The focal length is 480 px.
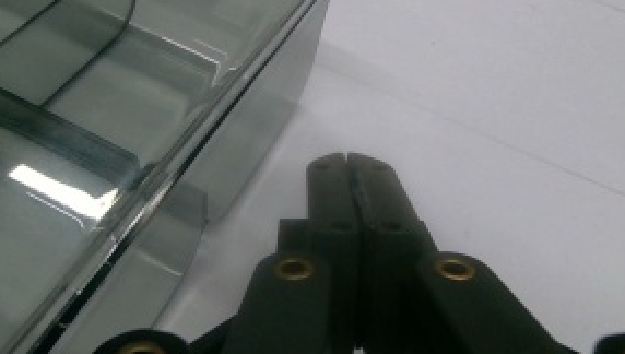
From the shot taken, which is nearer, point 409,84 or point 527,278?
point 527,278

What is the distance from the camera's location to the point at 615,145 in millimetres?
168

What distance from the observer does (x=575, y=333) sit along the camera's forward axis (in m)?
0.13

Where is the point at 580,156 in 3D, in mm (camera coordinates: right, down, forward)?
(92, -7, 163)

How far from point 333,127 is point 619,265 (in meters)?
0.10

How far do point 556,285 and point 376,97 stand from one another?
0.08 m

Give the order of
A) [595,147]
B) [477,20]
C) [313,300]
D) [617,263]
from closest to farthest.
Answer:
[313,300]
[617,263]
[595,147]
[477,20]

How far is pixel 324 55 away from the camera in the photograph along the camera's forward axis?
6.60 inches

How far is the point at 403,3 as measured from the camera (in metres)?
0.19

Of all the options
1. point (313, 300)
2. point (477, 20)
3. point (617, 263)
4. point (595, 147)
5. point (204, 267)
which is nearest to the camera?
point (313, 300)

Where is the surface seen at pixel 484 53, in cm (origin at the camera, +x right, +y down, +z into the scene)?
(6.6, -4.7, 18.3)

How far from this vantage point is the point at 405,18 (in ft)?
0.61

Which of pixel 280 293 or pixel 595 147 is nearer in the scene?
pixel 280 293

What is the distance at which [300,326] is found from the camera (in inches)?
2.36

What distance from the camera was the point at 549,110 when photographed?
172mm

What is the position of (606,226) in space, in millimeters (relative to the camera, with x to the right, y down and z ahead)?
(92, 15, 149)

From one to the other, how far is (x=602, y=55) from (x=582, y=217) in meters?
0.08

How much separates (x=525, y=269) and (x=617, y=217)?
4.2 centimetres

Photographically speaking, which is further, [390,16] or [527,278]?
[390,16]

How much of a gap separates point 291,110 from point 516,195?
0.08 metres

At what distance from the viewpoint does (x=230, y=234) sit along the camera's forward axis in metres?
0.13

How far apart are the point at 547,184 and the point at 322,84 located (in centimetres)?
8.1

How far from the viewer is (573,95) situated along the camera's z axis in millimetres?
179
